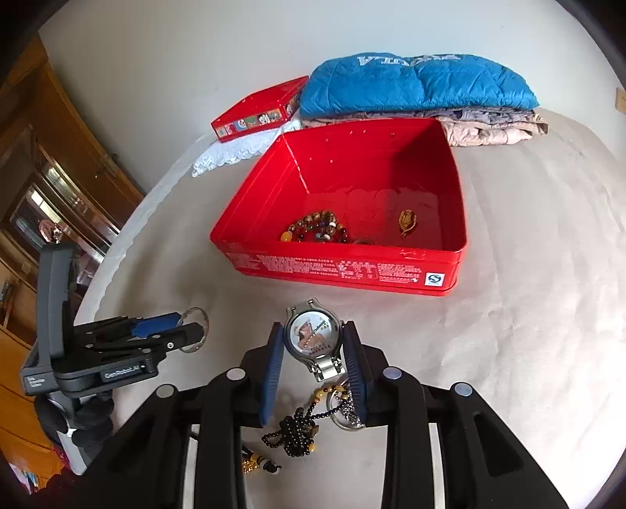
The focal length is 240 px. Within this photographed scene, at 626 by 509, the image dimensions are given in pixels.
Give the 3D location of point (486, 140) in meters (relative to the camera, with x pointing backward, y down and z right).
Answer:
(-0.273, -0.203, 0.279)

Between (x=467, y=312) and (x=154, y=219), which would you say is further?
(x=154, y=219)

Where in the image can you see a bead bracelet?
(317, 231)

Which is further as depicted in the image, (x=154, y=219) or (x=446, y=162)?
(x=154, y=219)

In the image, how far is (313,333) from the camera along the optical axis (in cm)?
11.8

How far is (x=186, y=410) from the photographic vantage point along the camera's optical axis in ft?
0.20

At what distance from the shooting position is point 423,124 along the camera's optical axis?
0.874 feet

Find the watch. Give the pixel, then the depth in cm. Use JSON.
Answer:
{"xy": [313, 337], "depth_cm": 11.7}

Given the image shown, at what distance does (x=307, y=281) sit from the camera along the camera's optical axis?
0.822 feet

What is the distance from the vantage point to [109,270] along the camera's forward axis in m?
0.46

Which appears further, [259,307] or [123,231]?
[123,231]

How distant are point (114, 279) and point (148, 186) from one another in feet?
3.89

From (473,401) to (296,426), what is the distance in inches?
5.75

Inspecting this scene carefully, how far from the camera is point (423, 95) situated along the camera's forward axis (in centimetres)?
30.0

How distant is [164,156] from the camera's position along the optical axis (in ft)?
3.30

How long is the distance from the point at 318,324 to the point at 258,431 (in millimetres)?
147

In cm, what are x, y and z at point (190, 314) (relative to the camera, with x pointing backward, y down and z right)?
(-28.4, 6.3, -16.2)

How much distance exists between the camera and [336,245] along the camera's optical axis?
0.603 ft

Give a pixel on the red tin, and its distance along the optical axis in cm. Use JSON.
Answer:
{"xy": [391, 270], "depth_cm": 18.9}

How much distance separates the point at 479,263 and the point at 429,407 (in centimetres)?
19.4
